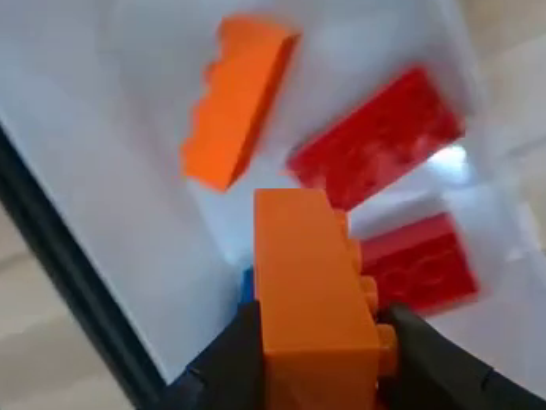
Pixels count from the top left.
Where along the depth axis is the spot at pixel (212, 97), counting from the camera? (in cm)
19 cm
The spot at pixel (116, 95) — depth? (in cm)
22 cm
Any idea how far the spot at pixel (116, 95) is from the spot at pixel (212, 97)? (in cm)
5 cm
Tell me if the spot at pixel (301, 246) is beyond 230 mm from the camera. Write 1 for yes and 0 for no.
0
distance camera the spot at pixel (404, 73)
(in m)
0.21 m
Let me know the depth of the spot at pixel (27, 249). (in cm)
28 cm
